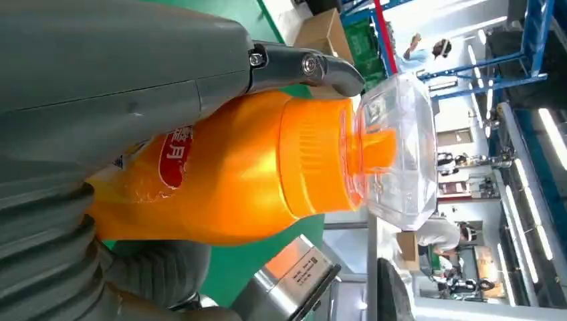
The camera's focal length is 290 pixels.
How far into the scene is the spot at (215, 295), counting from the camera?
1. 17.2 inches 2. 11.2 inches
1

